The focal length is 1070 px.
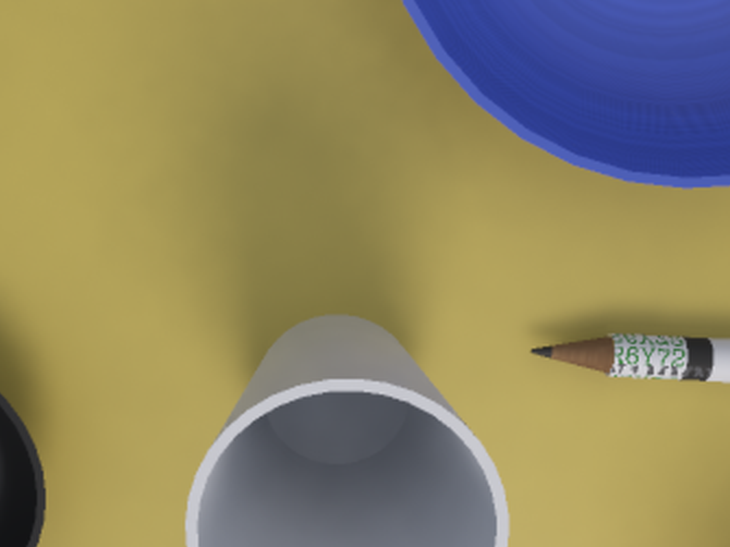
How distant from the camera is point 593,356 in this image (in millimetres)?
364

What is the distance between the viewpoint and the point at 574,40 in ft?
1.130

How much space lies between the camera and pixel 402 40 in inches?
13.85

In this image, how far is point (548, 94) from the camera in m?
0.333

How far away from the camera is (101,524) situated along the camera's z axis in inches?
15.01

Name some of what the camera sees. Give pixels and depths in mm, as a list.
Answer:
- cup [345,506]: 349 mm

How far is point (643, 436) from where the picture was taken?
38.4cm

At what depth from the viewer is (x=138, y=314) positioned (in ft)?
1.200

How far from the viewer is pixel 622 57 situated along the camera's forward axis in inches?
13.64
